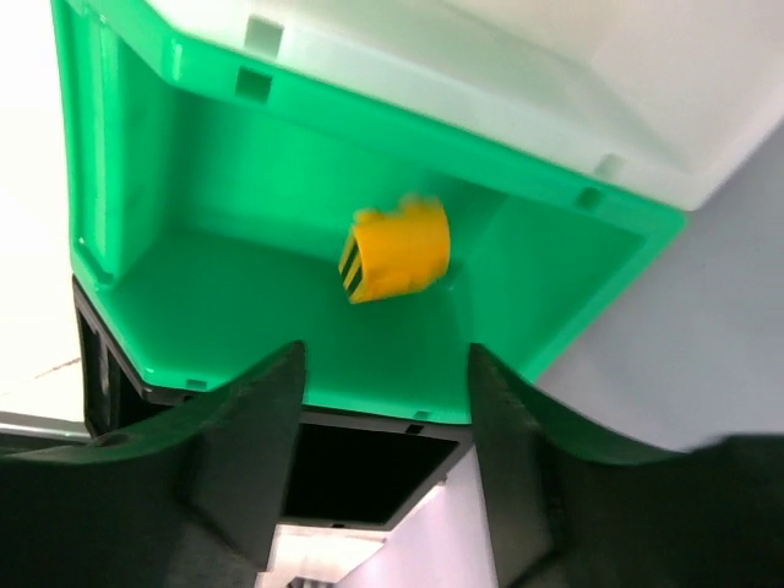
Query: Looking down the gripper's axis, how far ahead of the tips is the blurred yellow brick at [395, 251]? In cm, please.
Result: 6
Query: Looking down the gripper's axis, how far ahead of the tips is the bright green bin at [246, 324]? In cm, please.
Result: 3
Query: What left-right shift would put the TCP in line with the bright green bin at [246, 324]? In cm, please.
Result: 6 to the left
